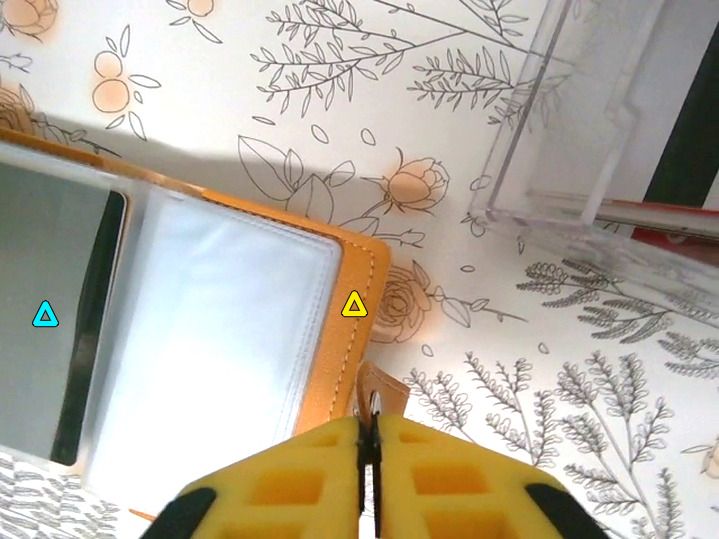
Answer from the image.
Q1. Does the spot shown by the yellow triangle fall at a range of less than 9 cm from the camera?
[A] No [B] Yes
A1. [A] No

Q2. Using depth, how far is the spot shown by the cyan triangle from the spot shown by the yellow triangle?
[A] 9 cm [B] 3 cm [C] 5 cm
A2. [A] 9 cm

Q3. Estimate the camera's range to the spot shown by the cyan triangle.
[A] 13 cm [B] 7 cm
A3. [A] 13 cm

